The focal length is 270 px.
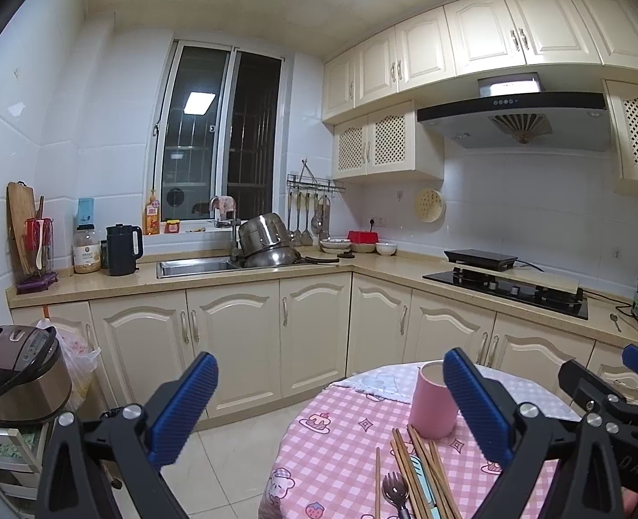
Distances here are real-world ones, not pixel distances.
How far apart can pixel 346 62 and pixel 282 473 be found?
2.15 metres

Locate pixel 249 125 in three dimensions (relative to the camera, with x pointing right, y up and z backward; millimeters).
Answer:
(-485, 924, -1681)

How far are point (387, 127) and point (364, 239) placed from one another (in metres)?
0.82

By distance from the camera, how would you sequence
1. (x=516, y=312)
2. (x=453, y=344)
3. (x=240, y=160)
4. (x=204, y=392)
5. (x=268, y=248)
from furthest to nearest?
(x=240, y=160)
(x=268, y=248)
(x=453, y=344)
(x=516, y=312)
(x=204, y=392)

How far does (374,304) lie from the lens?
52.98 inches

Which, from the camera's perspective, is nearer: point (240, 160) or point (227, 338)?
point (227, 338)

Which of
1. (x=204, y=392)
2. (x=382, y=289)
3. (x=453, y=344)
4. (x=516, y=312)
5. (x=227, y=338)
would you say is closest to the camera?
(x=204, y=392)

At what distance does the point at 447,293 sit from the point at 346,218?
4.149ft

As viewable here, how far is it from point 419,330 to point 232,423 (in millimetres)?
1063

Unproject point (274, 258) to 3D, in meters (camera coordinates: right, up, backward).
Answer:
(-0.226, 0.007, -1.393)

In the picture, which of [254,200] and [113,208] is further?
[254,200]

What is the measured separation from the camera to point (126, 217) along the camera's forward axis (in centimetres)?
125.2

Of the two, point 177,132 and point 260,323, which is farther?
point 177,132

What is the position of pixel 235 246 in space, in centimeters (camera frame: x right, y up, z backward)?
(-47.7, 7.8, -151.8)

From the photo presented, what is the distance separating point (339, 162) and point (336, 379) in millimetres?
1500

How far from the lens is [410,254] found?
71.58 inches

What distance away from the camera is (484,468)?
25.1 centimetres

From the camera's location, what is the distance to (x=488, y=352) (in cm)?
83.6

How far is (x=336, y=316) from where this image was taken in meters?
1.46

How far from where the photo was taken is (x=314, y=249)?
1963 millimetres

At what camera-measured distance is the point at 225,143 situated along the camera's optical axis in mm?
1614

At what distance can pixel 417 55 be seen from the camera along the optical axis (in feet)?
3.64

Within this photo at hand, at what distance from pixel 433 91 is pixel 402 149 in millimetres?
405
